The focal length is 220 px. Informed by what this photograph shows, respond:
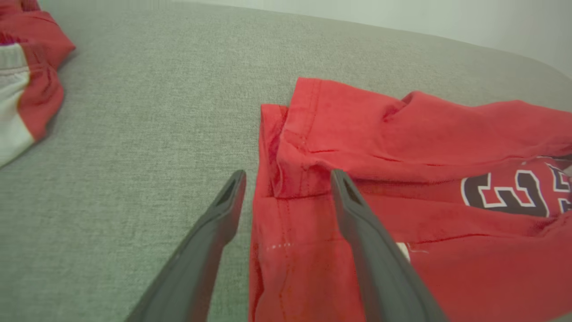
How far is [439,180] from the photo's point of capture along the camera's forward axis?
143mm

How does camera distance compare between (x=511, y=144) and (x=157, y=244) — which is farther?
(x=511, y=144)

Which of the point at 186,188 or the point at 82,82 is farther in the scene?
the point at 82,82

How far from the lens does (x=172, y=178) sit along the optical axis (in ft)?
0.409

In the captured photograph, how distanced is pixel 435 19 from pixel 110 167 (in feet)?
2.205

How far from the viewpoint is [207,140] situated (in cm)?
14.0

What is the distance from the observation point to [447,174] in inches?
5.68

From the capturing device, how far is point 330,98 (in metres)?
0.154

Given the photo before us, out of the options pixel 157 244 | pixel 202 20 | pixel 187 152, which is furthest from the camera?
pixel 202 20

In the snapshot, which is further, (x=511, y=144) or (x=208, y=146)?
(x=511, y=144)

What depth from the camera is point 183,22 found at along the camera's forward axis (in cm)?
22.1

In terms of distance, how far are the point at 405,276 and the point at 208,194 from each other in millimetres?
103

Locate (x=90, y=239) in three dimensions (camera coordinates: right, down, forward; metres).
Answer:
(-0.100, 0.035, 0.104)

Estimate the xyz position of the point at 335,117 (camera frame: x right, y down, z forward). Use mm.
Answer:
(32, -36, 145)

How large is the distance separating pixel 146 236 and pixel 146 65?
14.0 cm

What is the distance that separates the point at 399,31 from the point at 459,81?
0.126 meters

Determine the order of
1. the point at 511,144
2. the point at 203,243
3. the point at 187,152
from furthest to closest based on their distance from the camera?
1. the point at 511,144
2. the point at 187,152
3. the point at 203,243

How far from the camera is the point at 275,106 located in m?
0.153

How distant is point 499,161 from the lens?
0.155 m

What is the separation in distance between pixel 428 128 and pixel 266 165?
4.72 inches

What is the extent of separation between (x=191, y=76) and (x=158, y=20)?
0.366 feet

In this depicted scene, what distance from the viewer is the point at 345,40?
252 mm

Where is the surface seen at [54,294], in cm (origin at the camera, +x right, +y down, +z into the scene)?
(-10.9, 5.8, 9.2)
